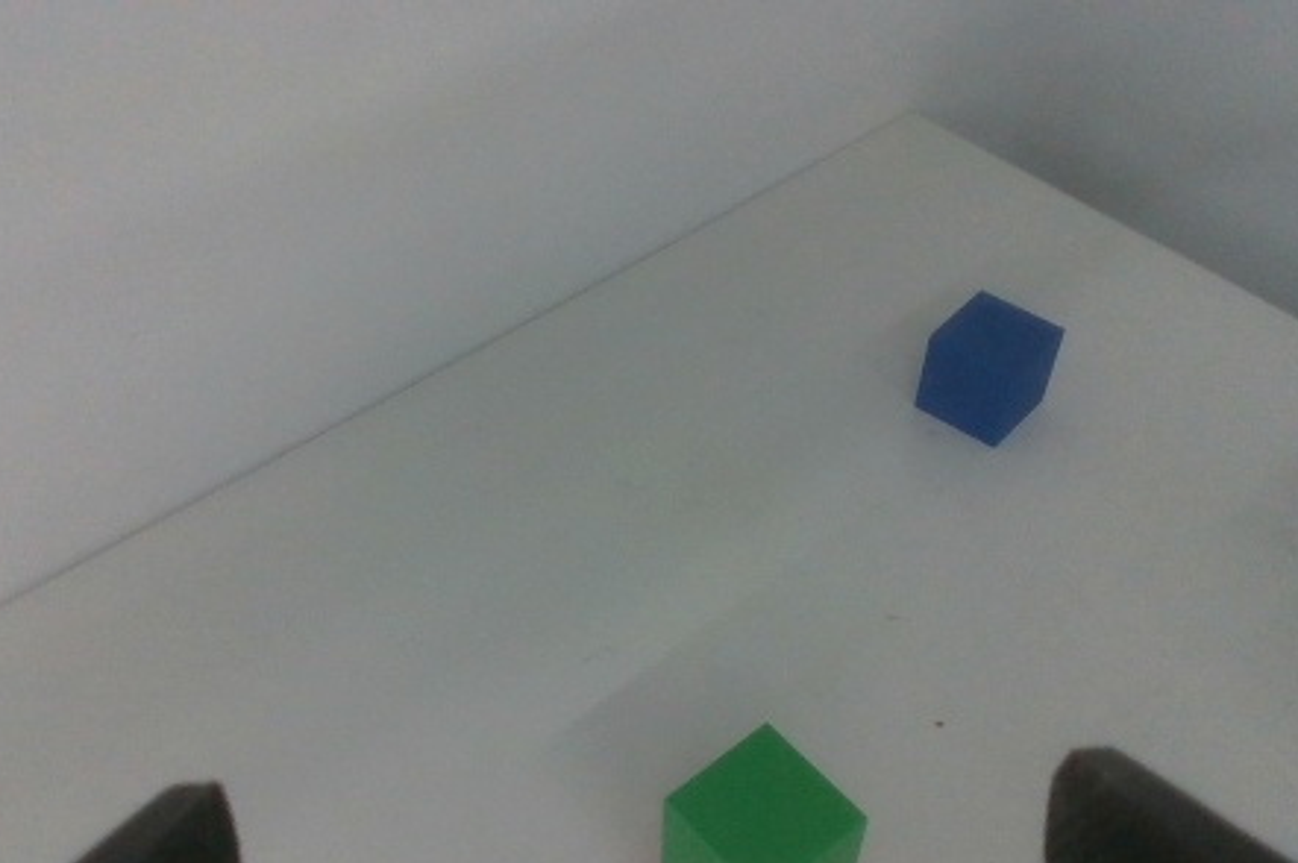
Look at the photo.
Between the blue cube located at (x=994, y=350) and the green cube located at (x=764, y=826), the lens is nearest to the green cube.
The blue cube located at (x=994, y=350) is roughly 7 cm across.
